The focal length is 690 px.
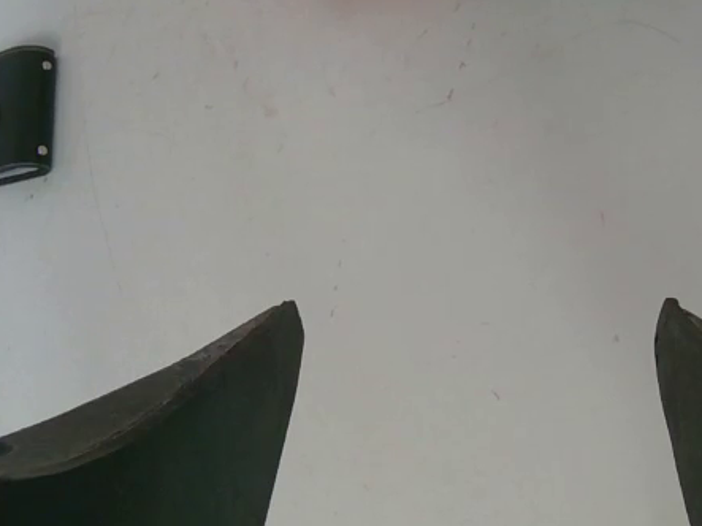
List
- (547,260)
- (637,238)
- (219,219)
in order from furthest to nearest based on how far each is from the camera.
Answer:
(219,219)
(547,260)
(637,238)

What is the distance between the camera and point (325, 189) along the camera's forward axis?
0.465m

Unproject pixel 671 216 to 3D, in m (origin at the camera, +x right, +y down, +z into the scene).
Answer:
(0.173, -0.025, 0.346)

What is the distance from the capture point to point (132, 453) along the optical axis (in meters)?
0.085

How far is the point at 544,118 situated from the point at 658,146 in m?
0.070

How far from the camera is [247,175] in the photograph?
0.501m

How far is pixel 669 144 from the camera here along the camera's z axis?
13.82 inches

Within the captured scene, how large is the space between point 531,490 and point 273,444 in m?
0.272

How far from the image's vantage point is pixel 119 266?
0.551 m

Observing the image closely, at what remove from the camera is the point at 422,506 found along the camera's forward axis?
0.399 meters

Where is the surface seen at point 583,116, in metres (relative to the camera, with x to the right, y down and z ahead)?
(0.135, -0.085, 0.379)

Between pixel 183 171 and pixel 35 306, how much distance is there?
0.169 m

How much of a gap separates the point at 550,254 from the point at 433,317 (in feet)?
0.266

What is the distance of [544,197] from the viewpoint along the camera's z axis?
15.16 inches

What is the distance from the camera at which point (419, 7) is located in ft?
1.469

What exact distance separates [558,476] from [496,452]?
0.037 metres

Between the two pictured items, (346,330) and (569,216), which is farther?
(346,330)

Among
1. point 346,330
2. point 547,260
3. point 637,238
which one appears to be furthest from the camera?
point 346,330

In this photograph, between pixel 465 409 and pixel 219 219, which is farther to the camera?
pixel 219 219

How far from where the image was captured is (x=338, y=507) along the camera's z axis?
1.404 ft

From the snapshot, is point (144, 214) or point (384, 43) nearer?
point (384, 43)

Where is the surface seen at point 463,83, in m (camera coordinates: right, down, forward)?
(0.071, -0.113, 0.423)

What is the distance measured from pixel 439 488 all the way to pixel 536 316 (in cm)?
11.5
